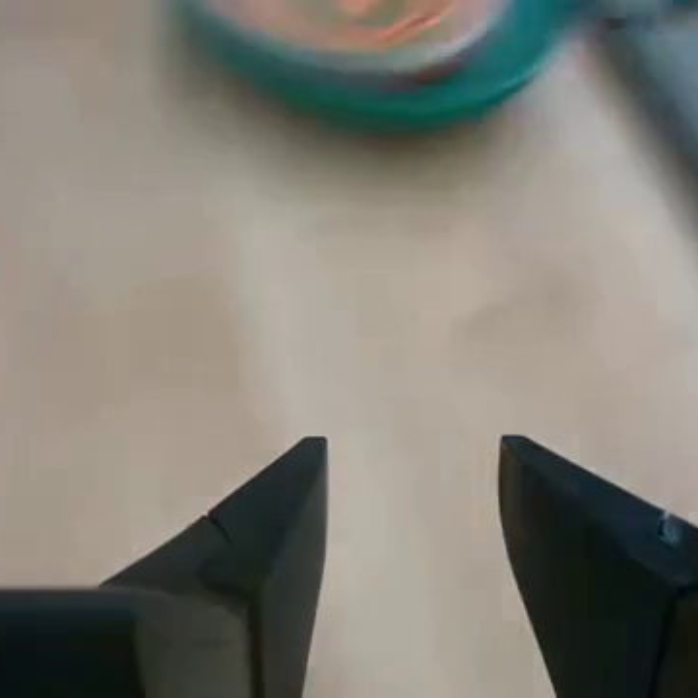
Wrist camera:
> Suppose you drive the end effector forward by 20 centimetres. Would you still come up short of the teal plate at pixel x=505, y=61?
Yes
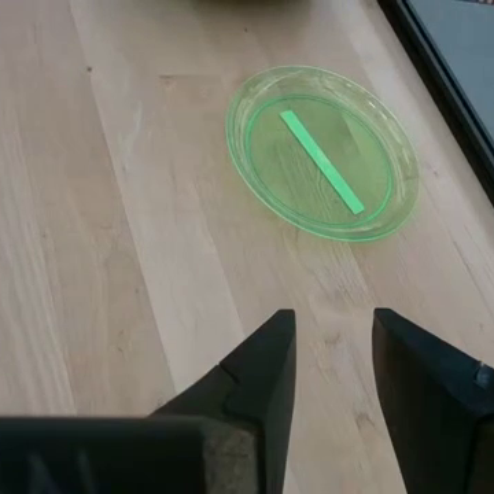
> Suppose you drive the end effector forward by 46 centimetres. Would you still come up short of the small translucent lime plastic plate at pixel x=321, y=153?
No
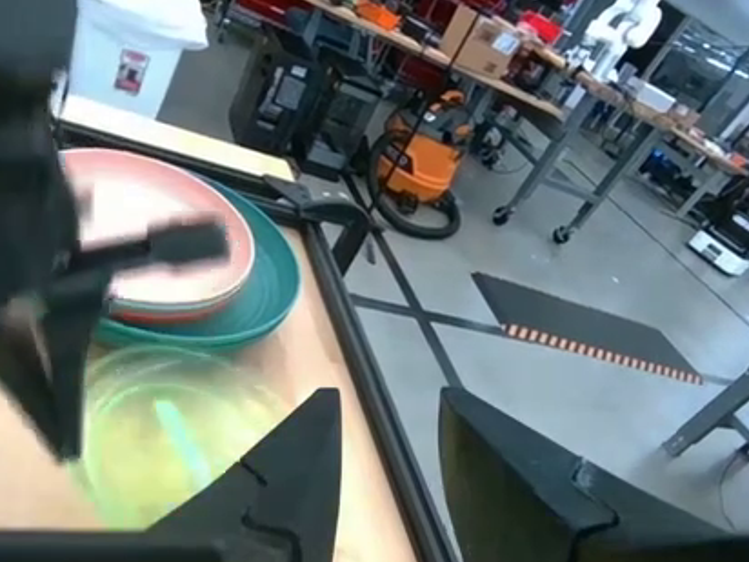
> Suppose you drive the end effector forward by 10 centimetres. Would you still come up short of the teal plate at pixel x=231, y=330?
Yes
